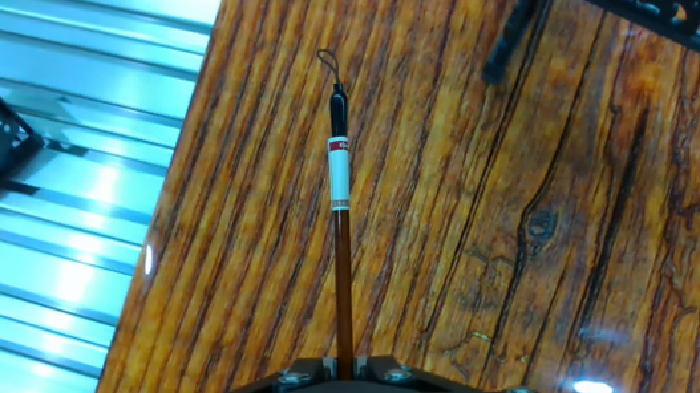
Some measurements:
the surface at (465,227) distance from lens: 445mm
the surface at (623,384) distance from lens: 417mm
the surface at (670,76) ↔ the surface at (35,367) distance: 525mm
the surface at (670,76) observed depth: 451mm
the surface at (35,367) z distance from camera: 455mm
